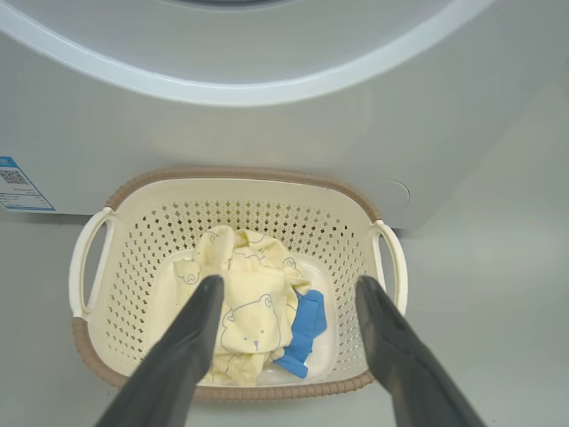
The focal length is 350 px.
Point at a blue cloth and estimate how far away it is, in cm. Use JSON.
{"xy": [309, 324], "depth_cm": 41.4}
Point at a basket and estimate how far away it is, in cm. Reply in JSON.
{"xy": [303, 208], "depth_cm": 41.9}
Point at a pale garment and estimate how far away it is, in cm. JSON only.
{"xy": [241, 254], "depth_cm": 36.1}
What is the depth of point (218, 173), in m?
0.381
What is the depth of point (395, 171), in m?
0.392
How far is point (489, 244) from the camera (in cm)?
54.7
